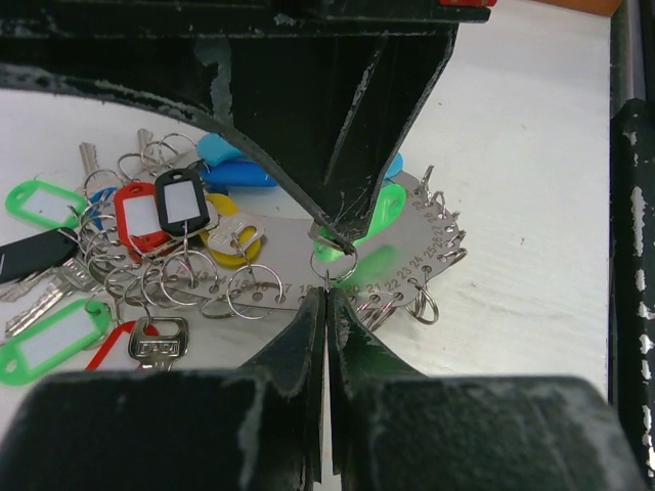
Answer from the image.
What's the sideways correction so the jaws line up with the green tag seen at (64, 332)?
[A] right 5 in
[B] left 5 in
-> [B] left 5 in
